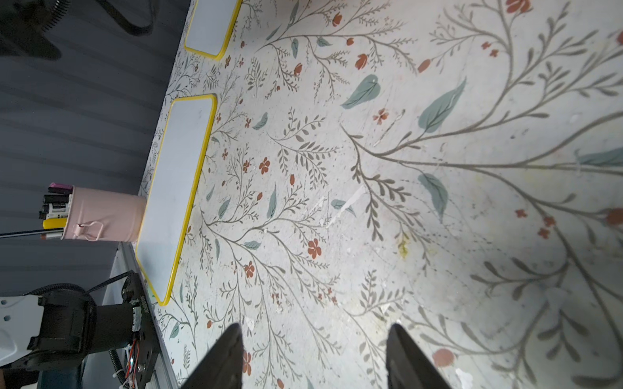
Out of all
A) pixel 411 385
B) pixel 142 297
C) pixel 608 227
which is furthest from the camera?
pixel 142 297

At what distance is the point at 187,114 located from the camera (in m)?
0.46

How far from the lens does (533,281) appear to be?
4.37 inches

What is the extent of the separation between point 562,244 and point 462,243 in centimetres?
3.8

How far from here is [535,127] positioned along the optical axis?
0.389 ft

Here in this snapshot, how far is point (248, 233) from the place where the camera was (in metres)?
0.27

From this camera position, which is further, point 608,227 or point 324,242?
point 324,242

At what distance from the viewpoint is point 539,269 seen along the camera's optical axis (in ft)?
0.36

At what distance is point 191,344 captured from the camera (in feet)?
1.05

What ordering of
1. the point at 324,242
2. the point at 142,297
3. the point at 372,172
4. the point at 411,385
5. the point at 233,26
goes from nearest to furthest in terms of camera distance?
the point at 411,385
the point at 372,172
the point at 324,242
the point at 233,26
the point at 142,297

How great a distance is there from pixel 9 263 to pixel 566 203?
88.1cm

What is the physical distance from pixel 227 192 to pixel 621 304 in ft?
1.01

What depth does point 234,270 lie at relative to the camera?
27.9 centimetres

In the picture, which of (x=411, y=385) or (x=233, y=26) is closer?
(x=411, y=385)

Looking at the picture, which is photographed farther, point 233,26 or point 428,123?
point 233,26

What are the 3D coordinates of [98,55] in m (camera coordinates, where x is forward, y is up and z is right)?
(0.538, 0.260, -0.428)

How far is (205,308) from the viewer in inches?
12.16

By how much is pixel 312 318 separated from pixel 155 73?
63.1 centimetres

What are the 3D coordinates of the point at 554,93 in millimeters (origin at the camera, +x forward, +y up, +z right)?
(115, 42, 109)

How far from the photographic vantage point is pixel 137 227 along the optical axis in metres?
0.55

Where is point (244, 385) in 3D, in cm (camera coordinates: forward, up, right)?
(23.6, -15.4, -5.8)

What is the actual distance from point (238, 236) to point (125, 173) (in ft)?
1.65

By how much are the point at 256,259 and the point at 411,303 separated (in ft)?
0.50
